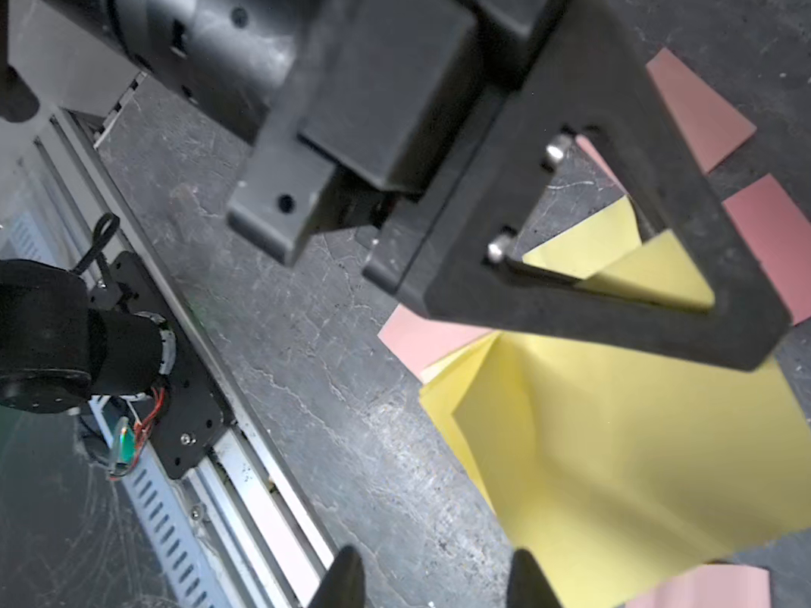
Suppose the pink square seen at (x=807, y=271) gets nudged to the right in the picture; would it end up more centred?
no

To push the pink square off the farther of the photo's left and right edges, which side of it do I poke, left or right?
right

